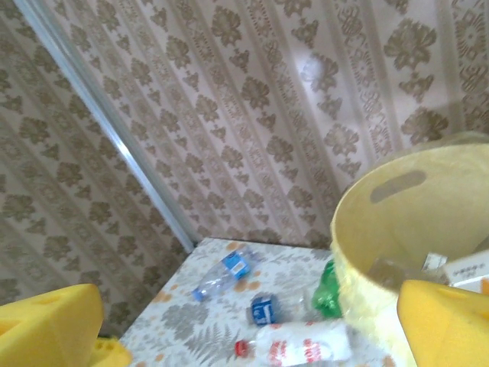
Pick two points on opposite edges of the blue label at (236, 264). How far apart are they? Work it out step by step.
Actual size ≈ 7.4 cm
Opposite edges: (228, 255), (245, 275)
Apparent size = √((245 - 228)² + (275 - 255)²) = 26 px
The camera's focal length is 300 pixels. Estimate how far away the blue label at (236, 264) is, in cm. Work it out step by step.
Distance from the camera = focal length × actual size / apparent size = 300 × 7.4 / 26 = 85.4 cm
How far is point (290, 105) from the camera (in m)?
0.59
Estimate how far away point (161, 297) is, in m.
0.88
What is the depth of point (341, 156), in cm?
59.9
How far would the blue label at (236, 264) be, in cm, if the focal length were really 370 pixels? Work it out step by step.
Distance from the camera = focal length × actual size / apparent size = 370 × 7.4 / 26 = 105.3 cm
